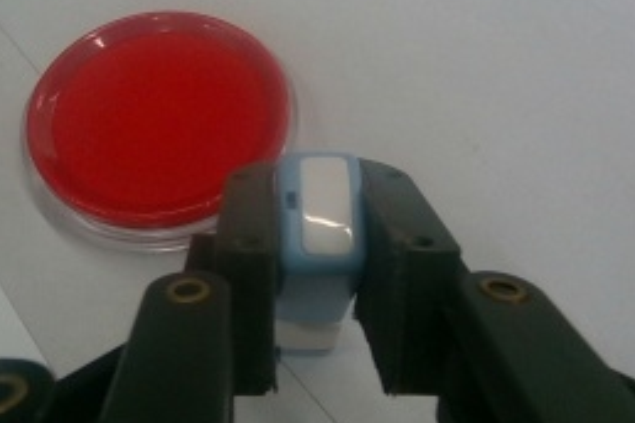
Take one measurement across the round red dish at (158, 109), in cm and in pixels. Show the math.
Actual size ≈ 7.5 cm
Edge pixels: (64, 201), (246, 33)
Apparent size = √((246 − 64)² + (201 − 33)²) = 248 px
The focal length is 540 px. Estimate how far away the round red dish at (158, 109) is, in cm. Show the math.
Depth = focal length × actual size ÷ apparent size = 540 × 7.5 ÷ 248 = 16.3 cm
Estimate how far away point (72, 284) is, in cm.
14.4
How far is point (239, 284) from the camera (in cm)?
7.5
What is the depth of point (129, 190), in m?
0.144
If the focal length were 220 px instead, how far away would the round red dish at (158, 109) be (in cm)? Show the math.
Depth = focal length × actual size ÷ apparent size = 220 × 7.5 ÷ 248 = 6.7 cm
